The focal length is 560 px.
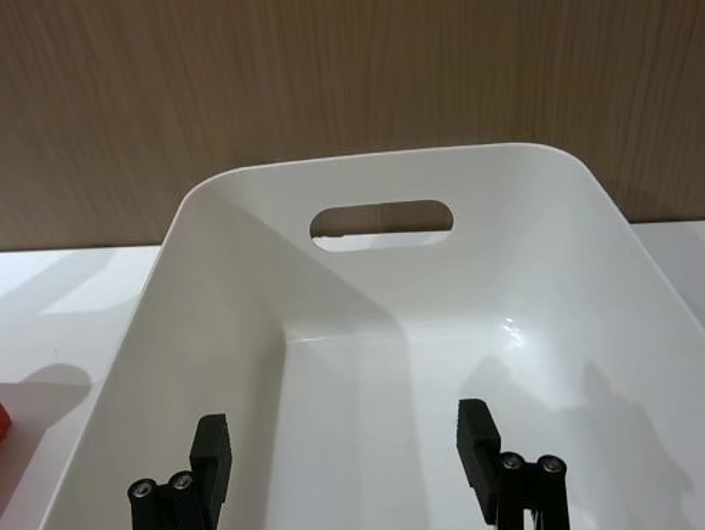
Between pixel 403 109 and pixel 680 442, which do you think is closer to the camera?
pixel 680 442

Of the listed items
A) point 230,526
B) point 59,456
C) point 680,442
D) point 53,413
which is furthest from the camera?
point 53,413

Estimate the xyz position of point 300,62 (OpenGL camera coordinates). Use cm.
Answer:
(-3.4, 13.1, -35.6)

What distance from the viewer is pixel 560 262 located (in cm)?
29.4

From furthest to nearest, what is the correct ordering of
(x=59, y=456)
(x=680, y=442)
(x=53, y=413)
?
1. (x=53, y=413)
2. (x=59, y=456)
3. (x=680, y=442)

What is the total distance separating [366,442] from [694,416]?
15.8 cm

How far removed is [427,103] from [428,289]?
0.12m

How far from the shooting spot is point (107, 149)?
406mm

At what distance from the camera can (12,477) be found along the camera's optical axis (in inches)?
11.85

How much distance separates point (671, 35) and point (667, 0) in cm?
2.1

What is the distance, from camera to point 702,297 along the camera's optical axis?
1.165 feet

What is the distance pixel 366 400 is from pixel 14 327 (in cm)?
26.7

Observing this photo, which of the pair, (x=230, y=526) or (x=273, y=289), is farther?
(x=273, y=289)

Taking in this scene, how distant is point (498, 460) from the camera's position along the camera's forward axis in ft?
0.47

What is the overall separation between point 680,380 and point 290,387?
0.20m

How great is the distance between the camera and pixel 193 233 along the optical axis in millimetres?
278

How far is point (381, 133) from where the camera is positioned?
0.39 meters

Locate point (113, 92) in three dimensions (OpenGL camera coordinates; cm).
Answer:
(-16.5, 11.9, -37.6)

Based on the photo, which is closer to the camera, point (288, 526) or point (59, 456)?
point (288, 526)

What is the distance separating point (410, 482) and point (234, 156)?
25.0 centimetres

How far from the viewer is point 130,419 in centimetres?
20.5

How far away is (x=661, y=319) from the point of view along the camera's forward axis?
0.684ft

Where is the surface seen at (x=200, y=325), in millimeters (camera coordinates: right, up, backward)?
(-75, -30, -276)
